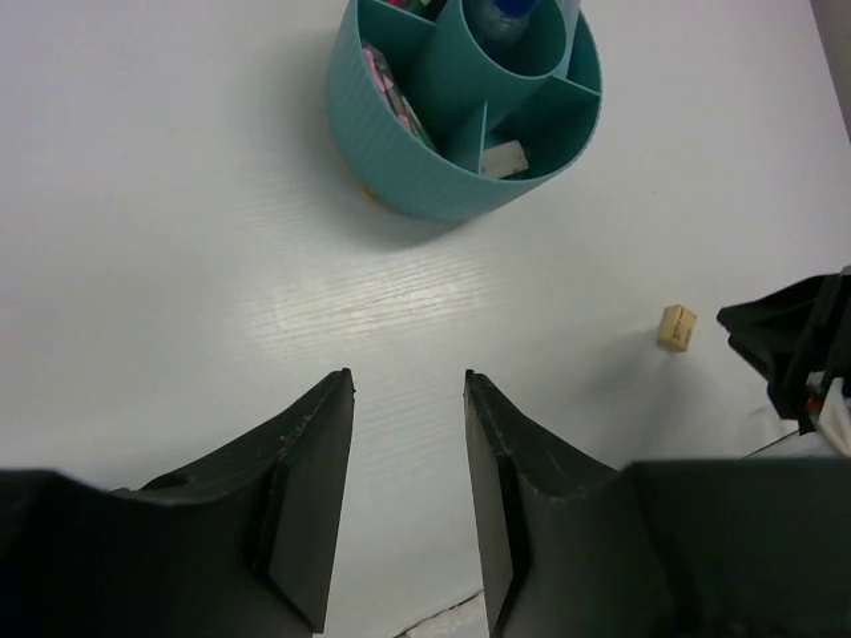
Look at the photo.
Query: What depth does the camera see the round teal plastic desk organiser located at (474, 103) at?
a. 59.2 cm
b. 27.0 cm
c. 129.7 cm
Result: b.
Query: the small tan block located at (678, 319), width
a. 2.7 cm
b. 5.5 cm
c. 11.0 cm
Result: a.
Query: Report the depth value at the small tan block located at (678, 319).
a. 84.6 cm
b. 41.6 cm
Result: b.
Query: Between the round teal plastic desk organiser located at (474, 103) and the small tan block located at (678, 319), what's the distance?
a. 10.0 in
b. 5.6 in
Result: a.
